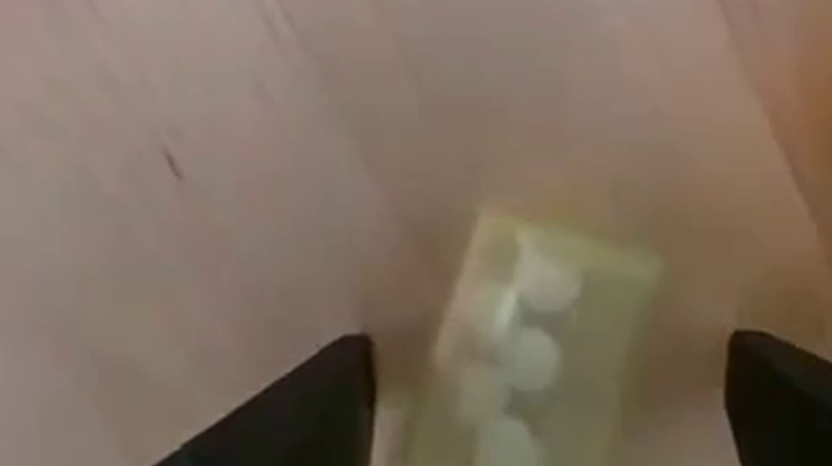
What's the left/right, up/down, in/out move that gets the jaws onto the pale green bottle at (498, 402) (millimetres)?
9 millimetres to the left, 2 millimetres down and 3 millimetres back
